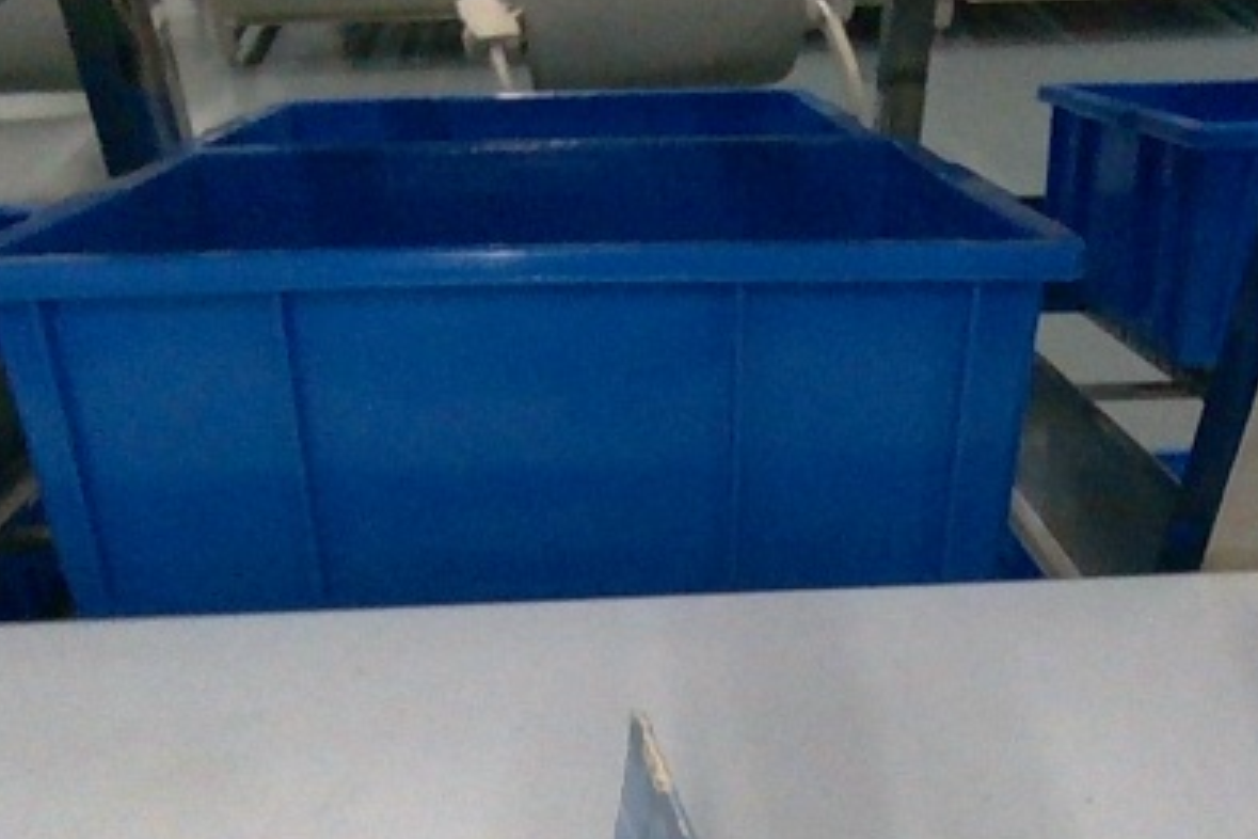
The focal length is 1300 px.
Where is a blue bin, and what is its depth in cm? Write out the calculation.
Pixel: (216, 334)
Edges: (14, 386), (1028, 355)
Size in pixels = sqrt((1028 - 14)^2 + (386 - 355)^2) = 1014 px
Real size ≈ 42.6 cm
Depth = focal length * real size / size in pixels = 1300 * 42.6 / 1014 = 54.6 cm
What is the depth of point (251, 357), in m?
0.527
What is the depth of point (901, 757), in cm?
45.6
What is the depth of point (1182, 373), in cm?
103.1
